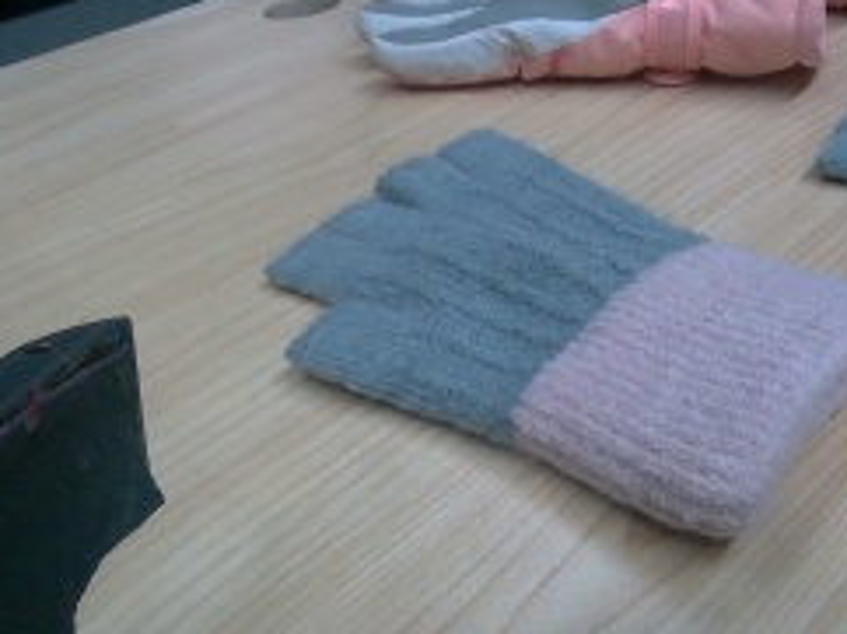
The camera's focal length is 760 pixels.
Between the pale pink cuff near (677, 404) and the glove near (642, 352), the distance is 1.7 cm.
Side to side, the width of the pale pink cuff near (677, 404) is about 5.3 cm.
